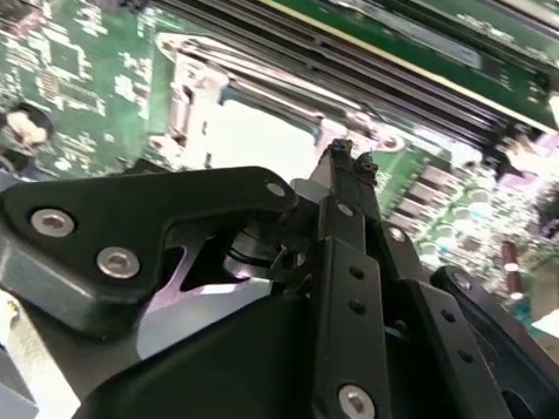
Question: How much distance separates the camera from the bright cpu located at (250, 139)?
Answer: 0.195 meters

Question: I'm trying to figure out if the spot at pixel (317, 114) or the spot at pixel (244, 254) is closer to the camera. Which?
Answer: the spot at pixel (244, 254)

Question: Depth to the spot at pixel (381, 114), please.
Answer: 0.173 meters

